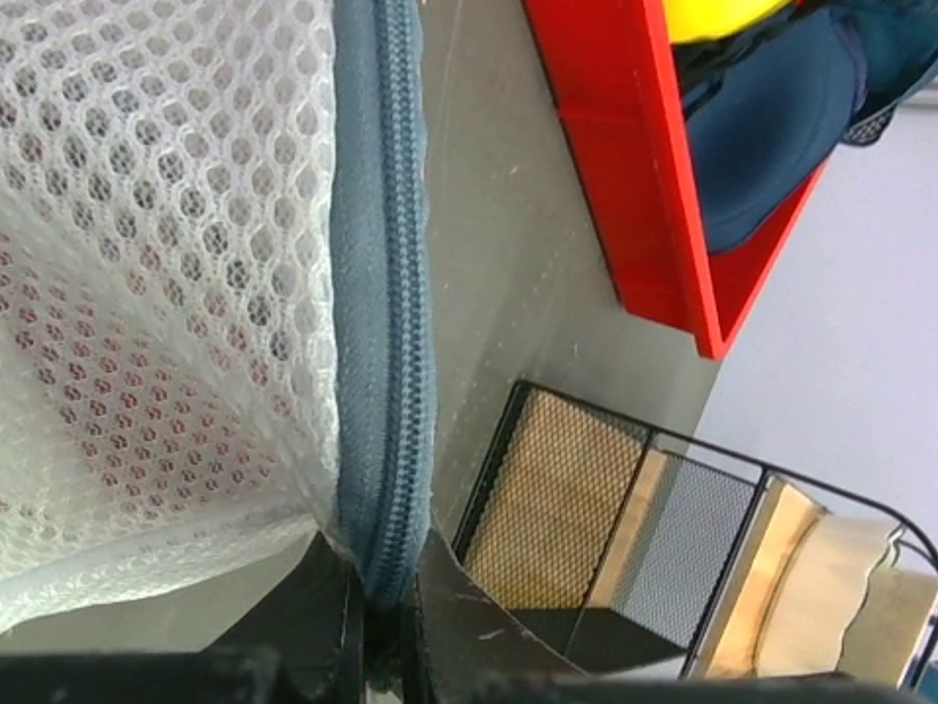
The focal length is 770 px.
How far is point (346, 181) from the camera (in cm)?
10.1
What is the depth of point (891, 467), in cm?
75.0
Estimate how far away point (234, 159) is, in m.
0.117
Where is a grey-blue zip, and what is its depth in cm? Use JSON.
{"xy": [381, 301], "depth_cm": 10.0}
